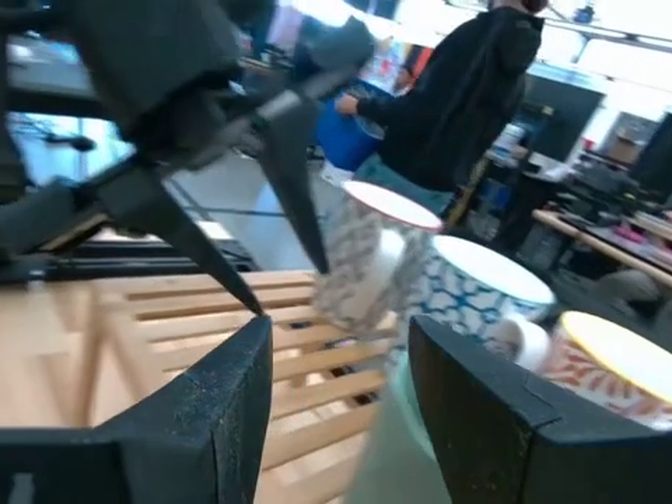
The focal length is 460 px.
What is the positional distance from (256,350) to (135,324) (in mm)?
234

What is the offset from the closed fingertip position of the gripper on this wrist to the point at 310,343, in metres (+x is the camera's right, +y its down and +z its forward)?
(-0.023, 0.051, 0.236)

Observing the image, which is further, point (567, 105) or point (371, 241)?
point (567, 105)

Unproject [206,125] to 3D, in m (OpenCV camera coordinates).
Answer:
(-0.056, -0.054, 0.190)

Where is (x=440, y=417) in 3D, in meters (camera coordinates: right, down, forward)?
(0.020, 0.033, 0.090)

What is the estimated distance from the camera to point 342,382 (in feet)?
1.03

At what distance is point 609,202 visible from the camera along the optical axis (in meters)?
2.46

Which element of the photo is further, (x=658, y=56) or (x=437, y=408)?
(x=658, y=56)

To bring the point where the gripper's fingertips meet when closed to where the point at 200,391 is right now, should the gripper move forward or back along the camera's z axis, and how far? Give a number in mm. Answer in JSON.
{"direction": "back", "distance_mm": 43}

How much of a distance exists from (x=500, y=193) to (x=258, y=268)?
7.930 feet

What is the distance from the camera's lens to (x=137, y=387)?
0.811ft

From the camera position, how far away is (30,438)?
1.31 inches

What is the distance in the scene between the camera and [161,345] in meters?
0.28

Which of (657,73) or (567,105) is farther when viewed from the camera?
(657,73)

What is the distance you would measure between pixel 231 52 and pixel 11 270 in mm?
492

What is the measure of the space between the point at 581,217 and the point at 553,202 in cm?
18.4

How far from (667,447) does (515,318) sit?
0.24 meters

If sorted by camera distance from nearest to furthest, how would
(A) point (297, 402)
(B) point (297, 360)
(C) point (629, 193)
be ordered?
(A) point (297, 402) < (B) point (297, 360) < (C) point (629, 193)

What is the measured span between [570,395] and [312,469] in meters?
0.20

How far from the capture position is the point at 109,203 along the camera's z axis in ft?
0.60

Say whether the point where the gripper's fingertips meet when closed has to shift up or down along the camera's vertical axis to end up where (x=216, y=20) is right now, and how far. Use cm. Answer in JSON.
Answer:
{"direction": "up", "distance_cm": 10.1}

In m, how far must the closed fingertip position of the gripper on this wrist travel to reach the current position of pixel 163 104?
0.13

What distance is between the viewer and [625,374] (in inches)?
9.14

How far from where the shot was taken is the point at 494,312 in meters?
0.28

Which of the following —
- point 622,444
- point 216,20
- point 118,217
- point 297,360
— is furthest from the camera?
point 297,360

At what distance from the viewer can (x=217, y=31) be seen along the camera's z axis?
15.8 cm

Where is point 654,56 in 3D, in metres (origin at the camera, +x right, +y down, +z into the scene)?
(2.584, -1.590, 3.862)
